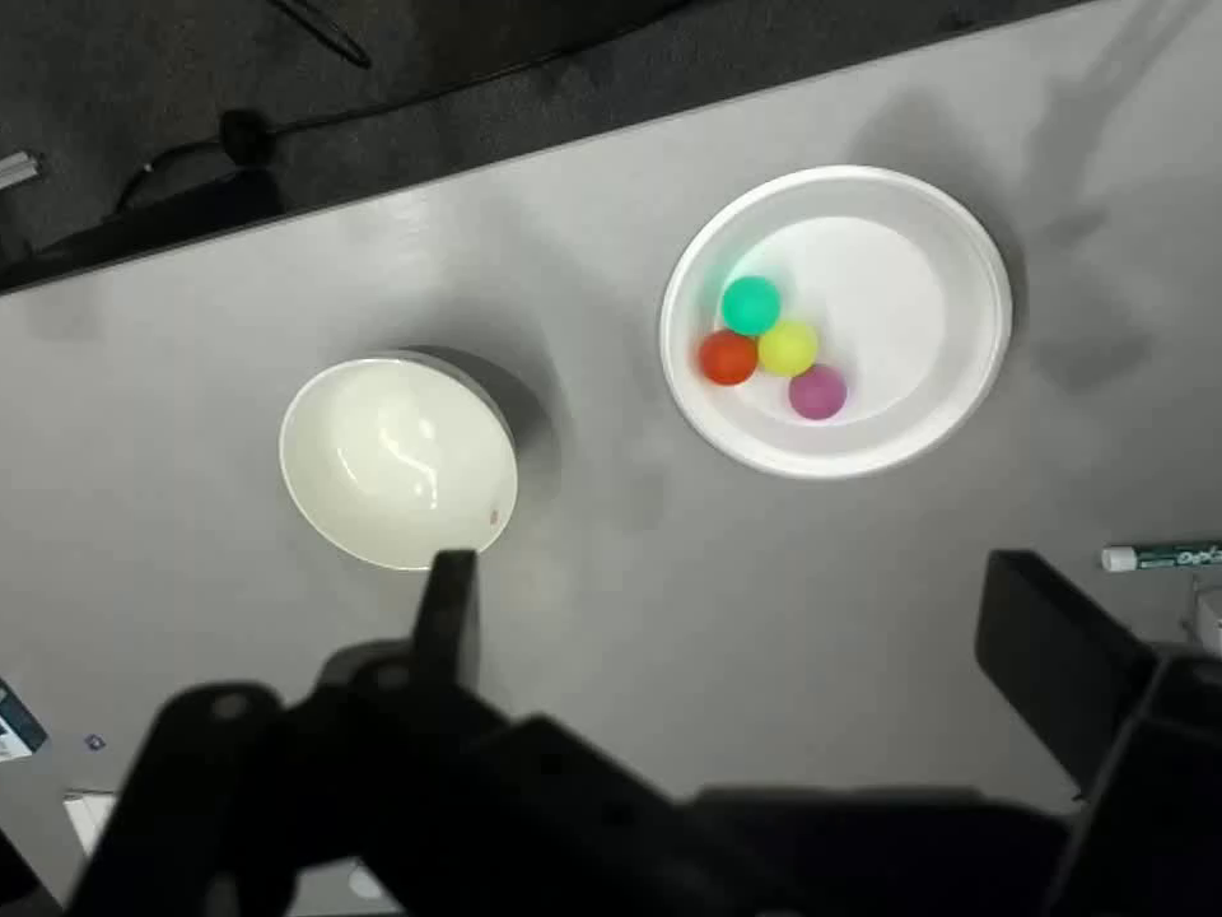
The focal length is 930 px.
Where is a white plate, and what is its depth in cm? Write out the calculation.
Location: (872, 250)
Opposite edges: (661, 321), (1010, 321)
Size in pixels = 1010 − 661 = 349 px
Actual size ≈ 22.3 cm
Distance from the camera = focal length × actual size / size in pixels = 930 × 22.3 / 349 = 59.4 cm
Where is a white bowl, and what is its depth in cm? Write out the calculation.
Location: (396, 441)
Opposite edges: (291, 496), (505, 425)
Size in pixels = √((505 − 291)² + (496 − 425)²) = 225 px
Actual size ≈ 16.9 cm
Distance from the camera = focal length × actual size / size in pixels = 930 × 16.9 / 225 = 69.9 cm
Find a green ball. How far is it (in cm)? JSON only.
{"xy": [752, 294], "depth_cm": 61.1}
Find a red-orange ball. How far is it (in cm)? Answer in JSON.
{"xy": [724, 348], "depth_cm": 62.9}
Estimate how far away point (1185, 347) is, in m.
0.621
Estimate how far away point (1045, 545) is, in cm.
70.8
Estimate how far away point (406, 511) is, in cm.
73.7
